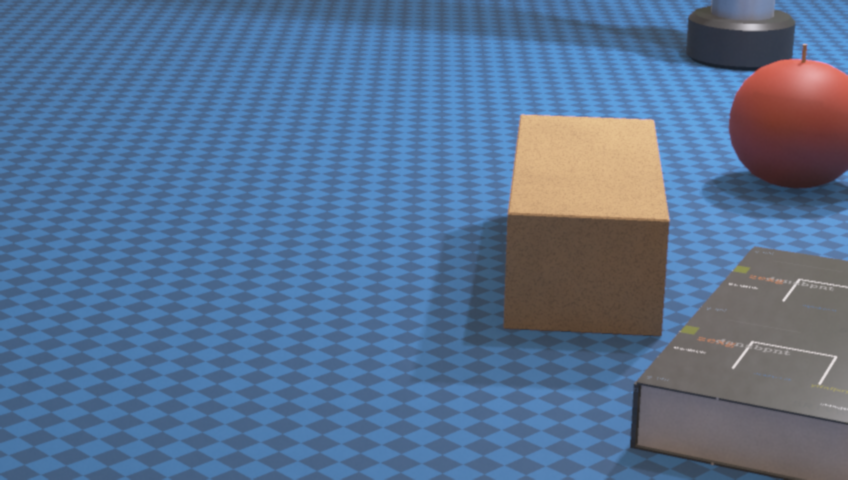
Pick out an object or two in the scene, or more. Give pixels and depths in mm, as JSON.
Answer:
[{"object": "box", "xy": [586, 227], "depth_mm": 764}]

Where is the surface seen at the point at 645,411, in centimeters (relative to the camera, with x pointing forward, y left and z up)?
(66.4, -8.5, -6.6)

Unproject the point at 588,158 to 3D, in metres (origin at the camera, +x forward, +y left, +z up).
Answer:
(0.849, -0.081, 0.040)

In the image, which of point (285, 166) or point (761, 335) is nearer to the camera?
point (761, 335)

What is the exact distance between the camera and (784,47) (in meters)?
1.276

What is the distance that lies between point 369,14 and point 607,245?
715 millimetres

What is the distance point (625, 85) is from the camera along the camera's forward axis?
1.225 m

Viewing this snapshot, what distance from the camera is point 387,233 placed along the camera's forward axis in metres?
0.908

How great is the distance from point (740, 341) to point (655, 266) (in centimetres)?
7.7

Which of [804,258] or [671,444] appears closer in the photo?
[671,444]

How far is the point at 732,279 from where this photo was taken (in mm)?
770

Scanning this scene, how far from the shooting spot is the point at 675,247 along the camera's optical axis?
0.895 meters

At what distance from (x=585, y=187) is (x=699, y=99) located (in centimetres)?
41.1

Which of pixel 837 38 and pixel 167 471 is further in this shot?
pixel 837 38

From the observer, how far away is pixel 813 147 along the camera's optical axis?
0.958m

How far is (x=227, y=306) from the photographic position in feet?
2.638

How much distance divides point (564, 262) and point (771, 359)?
4.74 inches

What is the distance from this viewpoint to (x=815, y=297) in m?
0.750
